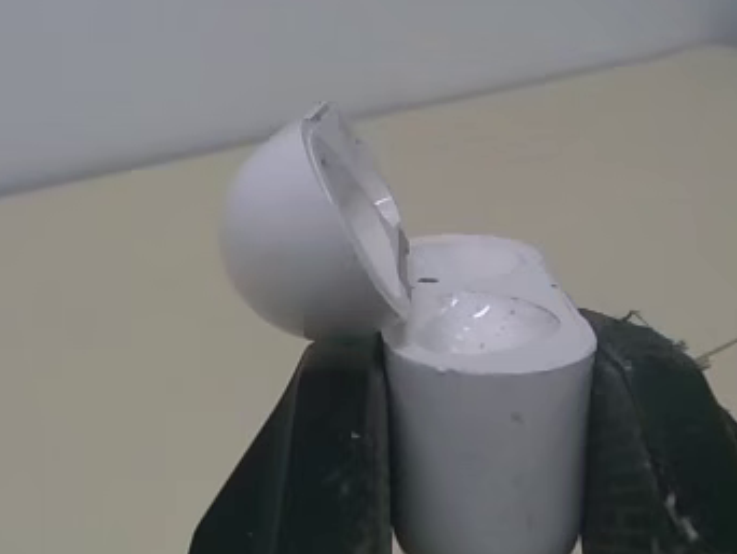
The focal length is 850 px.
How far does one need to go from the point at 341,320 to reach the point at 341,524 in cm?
2.3

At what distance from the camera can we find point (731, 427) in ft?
0.225

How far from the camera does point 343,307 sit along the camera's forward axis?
0.080m

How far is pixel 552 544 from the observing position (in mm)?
81

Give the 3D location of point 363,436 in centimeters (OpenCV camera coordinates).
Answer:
(0.0, 1.3, 6.8)

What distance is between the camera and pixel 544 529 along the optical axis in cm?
8.0

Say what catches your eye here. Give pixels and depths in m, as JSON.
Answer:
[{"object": "earbud case", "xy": [483, 471], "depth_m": 0.077}]

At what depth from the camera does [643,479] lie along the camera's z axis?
66mm

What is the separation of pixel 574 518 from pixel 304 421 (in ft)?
0.101

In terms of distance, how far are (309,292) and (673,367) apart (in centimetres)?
3.4

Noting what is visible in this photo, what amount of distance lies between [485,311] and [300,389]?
20 millimetres

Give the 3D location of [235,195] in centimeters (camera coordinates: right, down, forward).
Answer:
(-1.2, -0.8, 8.0)

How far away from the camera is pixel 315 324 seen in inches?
3.23

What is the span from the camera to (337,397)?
0.072 meters

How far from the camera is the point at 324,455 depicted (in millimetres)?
67
